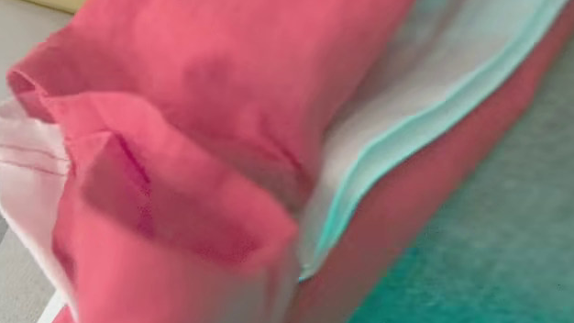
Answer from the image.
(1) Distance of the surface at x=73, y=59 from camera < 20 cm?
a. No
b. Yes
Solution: b
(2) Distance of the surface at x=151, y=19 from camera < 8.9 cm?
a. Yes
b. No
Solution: b
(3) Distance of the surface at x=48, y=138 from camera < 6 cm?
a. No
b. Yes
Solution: a
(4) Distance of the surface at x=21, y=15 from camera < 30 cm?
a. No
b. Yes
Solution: a
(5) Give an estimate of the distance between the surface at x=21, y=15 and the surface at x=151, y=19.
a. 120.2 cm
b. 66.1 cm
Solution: b
